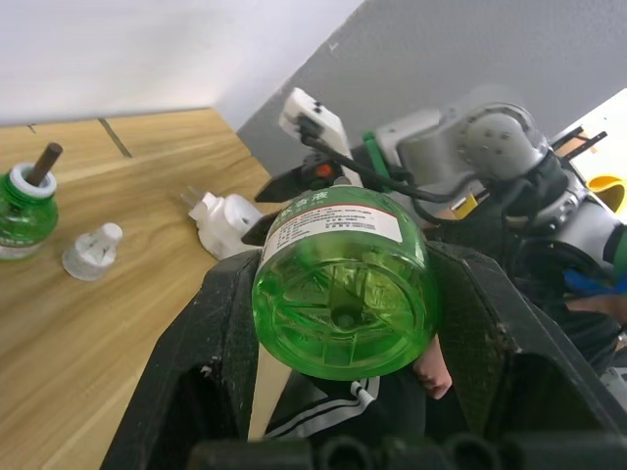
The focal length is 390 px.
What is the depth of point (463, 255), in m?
0.086
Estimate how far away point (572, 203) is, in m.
0.297
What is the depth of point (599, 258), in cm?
29.0
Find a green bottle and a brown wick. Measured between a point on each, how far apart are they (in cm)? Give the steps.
Green bottle: at (347, 305), depth ≈ 8.9 cm
Brown wick: at (53, 151), depth ≈ 20.6 cm
Gap across the image ≈ 15.8 cm
Depth gap = 20.6 - 8.9 = 11.7 cm
Straight-line distance = sqrt(gap across the image^2 + depth gap^2) = sqrt(15.8^2 + 11.7^2) = 19.7 cm
